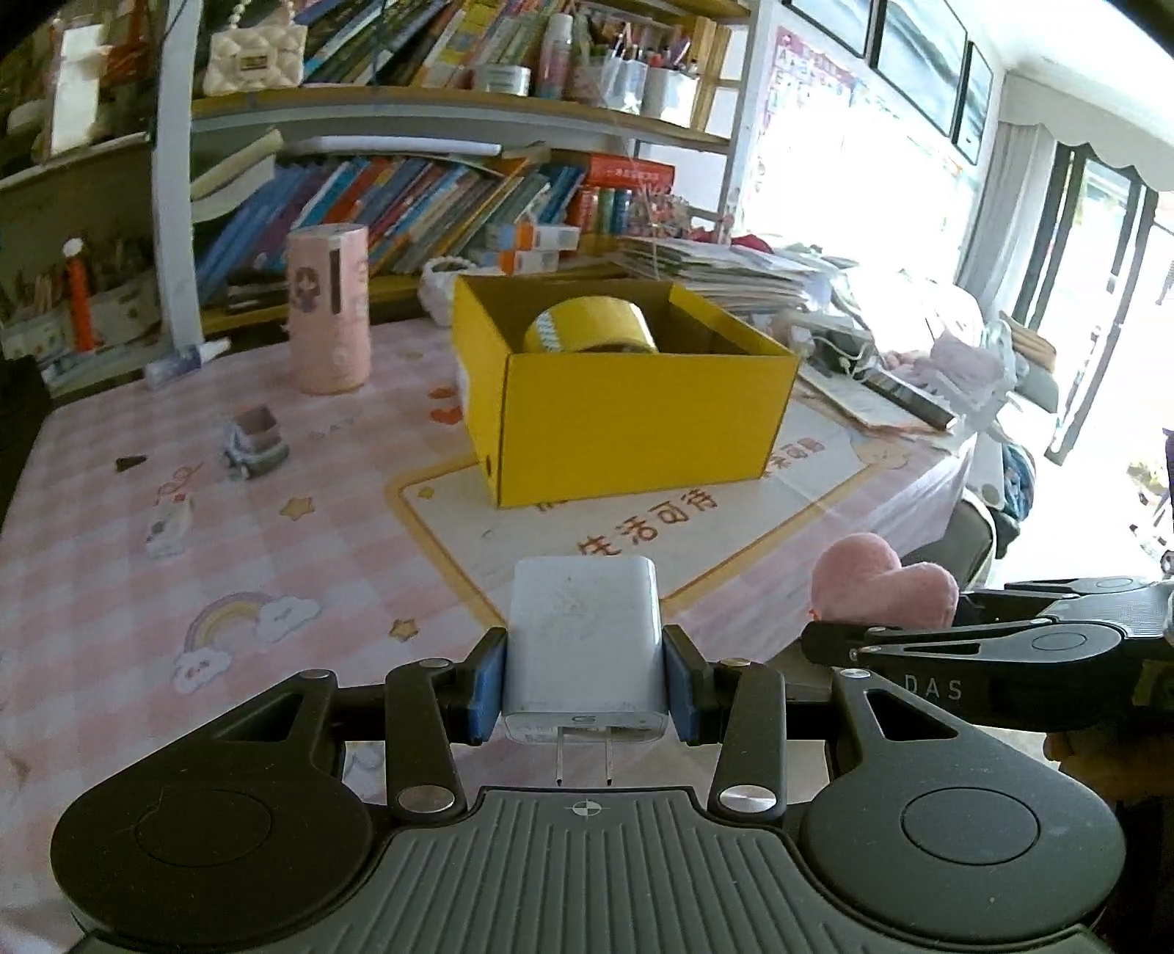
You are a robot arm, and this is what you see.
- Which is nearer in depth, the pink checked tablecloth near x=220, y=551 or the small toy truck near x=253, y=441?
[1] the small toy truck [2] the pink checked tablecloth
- 2
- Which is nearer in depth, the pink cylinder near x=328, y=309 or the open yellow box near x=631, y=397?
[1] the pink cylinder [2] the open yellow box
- 2
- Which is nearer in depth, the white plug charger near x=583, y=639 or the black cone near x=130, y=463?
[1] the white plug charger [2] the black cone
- 1
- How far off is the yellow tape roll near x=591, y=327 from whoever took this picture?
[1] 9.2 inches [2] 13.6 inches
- 2
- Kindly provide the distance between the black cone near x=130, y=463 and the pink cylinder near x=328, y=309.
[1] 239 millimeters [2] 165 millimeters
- 1
